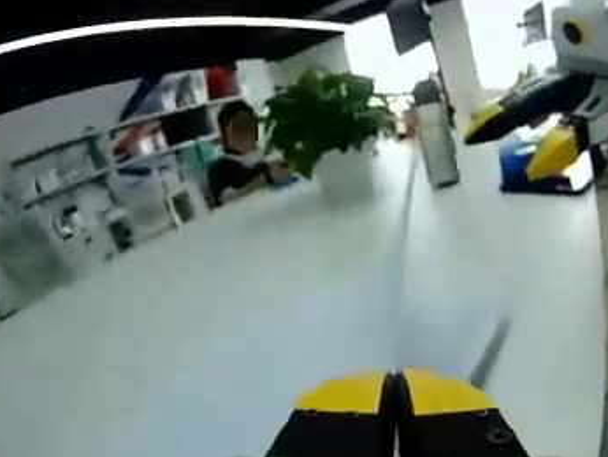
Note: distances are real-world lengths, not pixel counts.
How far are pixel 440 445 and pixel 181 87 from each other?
6.272 metres

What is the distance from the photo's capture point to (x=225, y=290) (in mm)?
565

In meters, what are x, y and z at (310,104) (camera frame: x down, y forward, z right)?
(-0.271, 0.790, 0.007)

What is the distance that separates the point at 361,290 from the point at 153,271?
0.568 m

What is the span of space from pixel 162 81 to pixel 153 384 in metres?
5.864

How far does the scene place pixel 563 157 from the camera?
0.721 feet

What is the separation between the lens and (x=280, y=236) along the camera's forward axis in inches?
30.48

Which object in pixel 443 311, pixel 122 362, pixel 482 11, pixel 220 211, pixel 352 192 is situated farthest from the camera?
pixel 482 11

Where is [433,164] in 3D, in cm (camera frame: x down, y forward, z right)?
(-14.0, 76.3, 27.7)

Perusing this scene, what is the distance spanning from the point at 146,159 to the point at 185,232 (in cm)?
452.8

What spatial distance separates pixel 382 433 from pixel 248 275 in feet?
1.767

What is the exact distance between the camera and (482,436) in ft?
0.213

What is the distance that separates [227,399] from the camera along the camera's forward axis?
0.304m

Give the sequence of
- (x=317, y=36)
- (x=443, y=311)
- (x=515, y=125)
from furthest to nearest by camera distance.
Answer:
(x=317, y=36), (x=443, y=311), (x=515, y=125)

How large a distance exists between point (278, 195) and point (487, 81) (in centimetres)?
450.6

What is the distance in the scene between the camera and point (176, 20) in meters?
3.806

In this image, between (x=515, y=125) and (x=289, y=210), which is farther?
(x=289, y=210)

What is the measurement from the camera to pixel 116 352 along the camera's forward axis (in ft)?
1.486

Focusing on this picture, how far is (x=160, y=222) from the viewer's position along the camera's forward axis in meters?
2.988

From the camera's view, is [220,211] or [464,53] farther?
[464,53]

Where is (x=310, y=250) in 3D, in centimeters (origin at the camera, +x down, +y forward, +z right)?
(3.7, 62.9, 1.0)

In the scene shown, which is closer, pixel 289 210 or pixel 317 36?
pixel 289 210

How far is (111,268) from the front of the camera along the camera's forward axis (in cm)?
100.5
